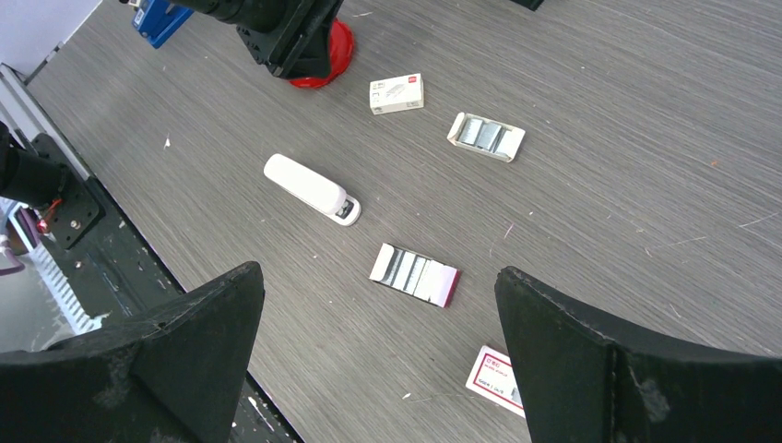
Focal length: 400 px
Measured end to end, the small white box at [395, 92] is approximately 5.5 cm.
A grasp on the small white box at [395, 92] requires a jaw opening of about 3.5 cm.
